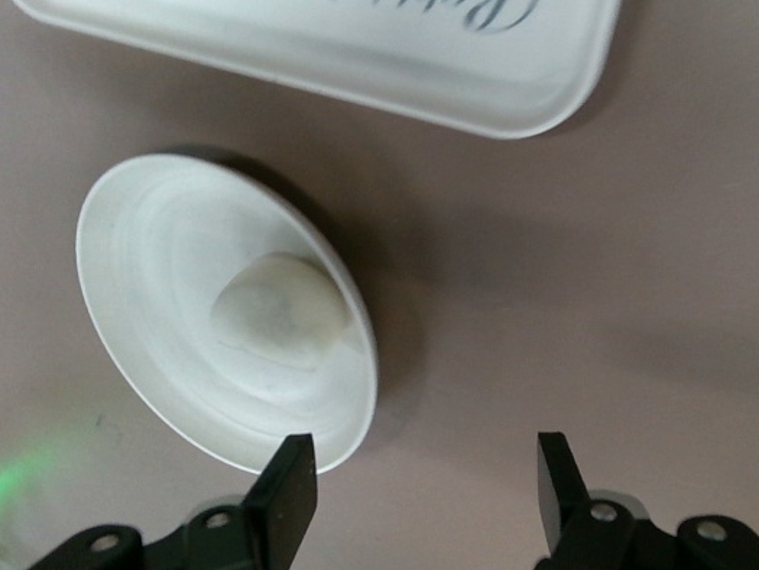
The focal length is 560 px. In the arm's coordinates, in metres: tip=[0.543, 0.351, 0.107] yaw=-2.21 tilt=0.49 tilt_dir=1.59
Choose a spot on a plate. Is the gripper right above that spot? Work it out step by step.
Plate: pixel (171, 227)
Going straight down, the gripper lands at: (527, 294)
Error right in the picture: about -0.207 m
Error up in the picture: about 0.009 m
Picture right, in the arm's axes = (cos(yaw), sin(yaw)) = (cos(-2.21), sin(-2.21)) = (-0.597, -0.803)
Picture up, in the arm's axes = (-sin(yaw), cos(yaw)) = (0.803, -0.597)
Move = error right * picture right + error up * picture up = -0.207 * (-0.597, -0.803) + 0.009 * (0.803, -0.597) = (0.131, 0.161) m
New position = tip + move = (0.543, 0.351) + (0.131, 0.161) = (0.674, 0.512) m
Length of the move = sqrt(0.131^2 + 0.161^2) = 0.208 m
Lined up (within 0.02 m)? 0.208 >= 0.02, so no
